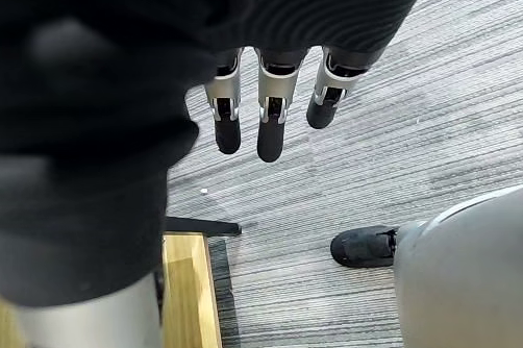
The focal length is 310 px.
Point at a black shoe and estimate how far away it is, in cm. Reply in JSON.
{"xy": [360, 248], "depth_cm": 50.4}
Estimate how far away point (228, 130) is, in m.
0.150
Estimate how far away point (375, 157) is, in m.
0.541
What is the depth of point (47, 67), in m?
0.038
